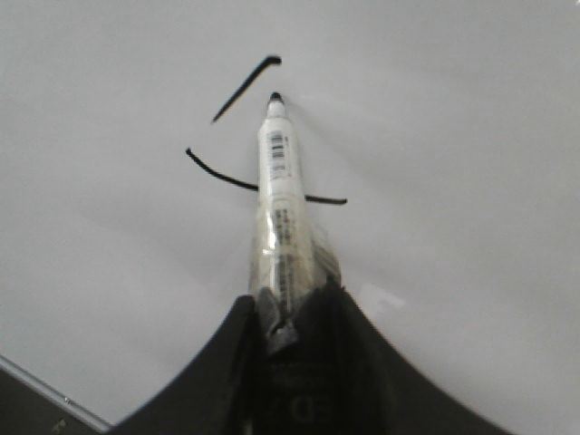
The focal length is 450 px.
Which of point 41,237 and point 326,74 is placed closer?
point 326,74

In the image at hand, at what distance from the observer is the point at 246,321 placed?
0.327ft

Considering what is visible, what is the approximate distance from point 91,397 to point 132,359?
0.080 metres

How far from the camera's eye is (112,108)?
223mm

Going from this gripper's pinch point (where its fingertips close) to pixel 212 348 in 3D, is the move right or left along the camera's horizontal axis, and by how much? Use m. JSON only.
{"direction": "left", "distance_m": 0.018}

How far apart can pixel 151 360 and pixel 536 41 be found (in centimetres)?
27.5

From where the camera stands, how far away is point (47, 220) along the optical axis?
281 mm

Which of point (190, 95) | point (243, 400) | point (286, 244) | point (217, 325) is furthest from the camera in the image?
point (217, 325)

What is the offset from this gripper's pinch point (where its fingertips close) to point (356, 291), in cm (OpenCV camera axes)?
(2.9, 0.7, 9.1)

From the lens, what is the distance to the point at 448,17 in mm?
149

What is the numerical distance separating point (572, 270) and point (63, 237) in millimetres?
270

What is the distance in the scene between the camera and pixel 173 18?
0.628ft

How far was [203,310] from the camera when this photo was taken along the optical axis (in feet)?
0.841

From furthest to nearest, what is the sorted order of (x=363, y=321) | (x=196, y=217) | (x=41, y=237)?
1. (x=41, y=237)
2. (x=196, y=217)
3. (x=363, y=321)

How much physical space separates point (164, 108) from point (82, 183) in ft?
0.262

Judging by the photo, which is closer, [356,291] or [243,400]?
[243,400]

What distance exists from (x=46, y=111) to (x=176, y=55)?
0.306 feet

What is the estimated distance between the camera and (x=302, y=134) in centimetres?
18.7

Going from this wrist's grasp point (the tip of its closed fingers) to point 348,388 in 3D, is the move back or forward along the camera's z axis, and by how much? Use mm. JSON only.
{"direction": "back", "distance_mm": 44}

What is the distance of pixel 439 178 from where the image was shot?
17.0 centimetres

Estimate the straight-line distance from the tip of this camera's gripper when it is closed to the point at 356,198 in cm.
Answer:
8.4

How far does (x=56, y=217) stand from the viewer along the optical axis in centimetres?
27.6

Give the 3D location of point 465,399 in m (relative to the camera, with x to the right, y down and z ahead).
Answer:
(0.081, 0.088, 0.206)

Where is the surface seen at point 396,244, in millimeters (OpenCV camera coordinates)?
(46, 16, 189)

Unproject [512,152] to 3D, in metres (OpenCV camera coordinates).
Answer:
(0.078, -0.019, 0.156)

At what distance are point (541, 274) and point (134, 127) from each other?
19.0cm
